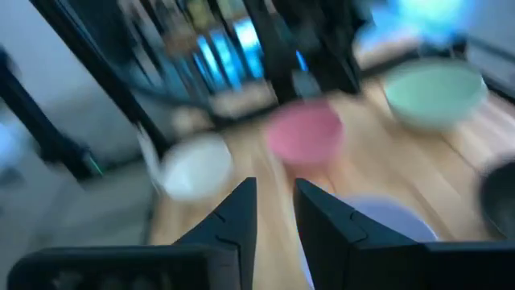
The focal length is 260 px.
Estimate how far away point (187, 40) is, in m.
1.73
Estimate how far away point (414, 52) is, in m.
0.66
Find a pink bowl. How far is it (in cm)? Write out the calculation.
Position in the image: (304, 129)
Endpoints: (265, 134), (342, 131)
Apparent size = sqrt((342 - 265)^2 + (134 - 131)^2) = 77 px
Physical size: about 15.3 cm
Distance from the camera = focal length * physical size / apparent size = 260 * 15.3 / 77 = 51.7 cm
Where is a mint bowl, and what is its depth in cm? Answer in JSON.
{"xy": [435, 87], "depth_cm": 50.7}
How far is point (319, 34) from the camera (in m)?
0.29
